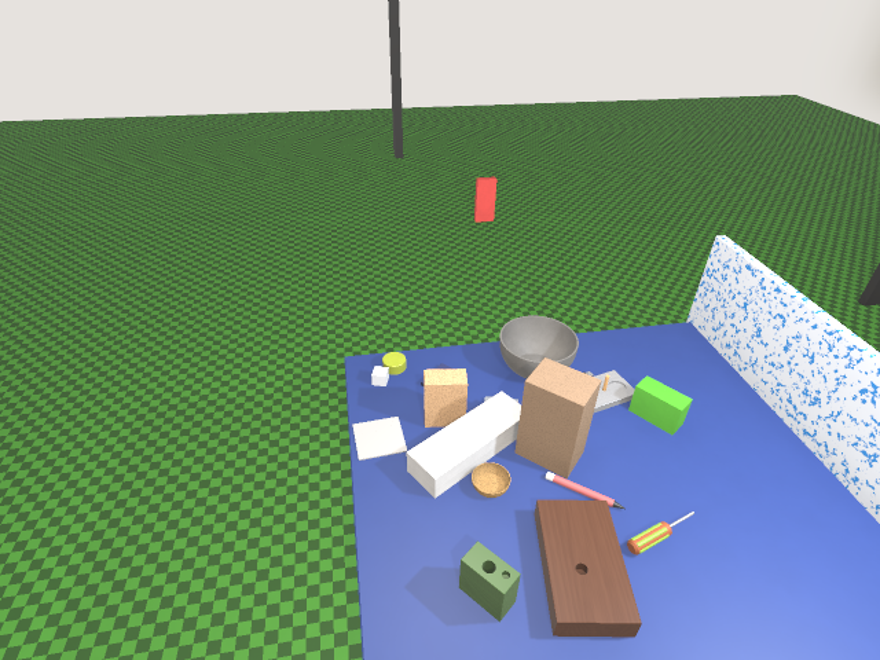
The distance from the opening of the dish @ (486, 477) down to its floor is 2 cm.
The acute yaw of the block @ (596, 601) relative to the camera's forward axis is 0 degrees.
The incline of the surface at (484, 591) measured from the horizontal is 90 degrees.
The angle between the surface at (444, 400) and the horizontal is 90 degrees.
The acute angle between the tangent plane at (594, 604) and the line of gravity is 90 degrees.
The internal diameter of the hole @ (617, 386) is 3 cm.
